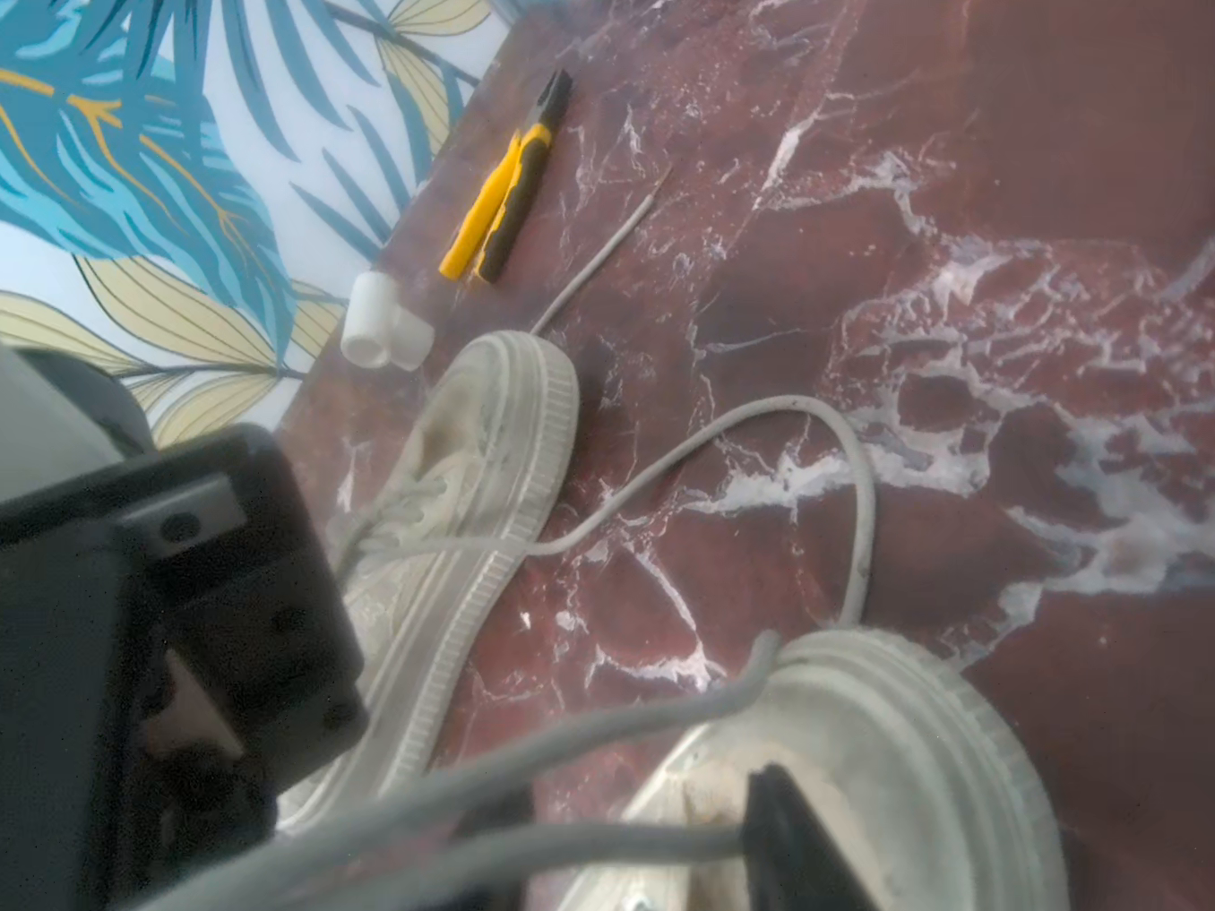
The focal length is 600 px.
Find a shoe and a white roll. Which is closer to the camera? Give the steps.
Shoe: at (909, 766), depth ≈ 12.6 cm
White roll: at (383, 337), depth ≈ 43.3 cm
Depths: 12.6 < 43.3
Closer to the camera: shoe
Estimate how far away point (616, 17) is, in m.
0.48
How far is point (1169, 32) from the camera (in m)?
0.20
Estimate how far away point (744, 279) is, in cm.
28.1
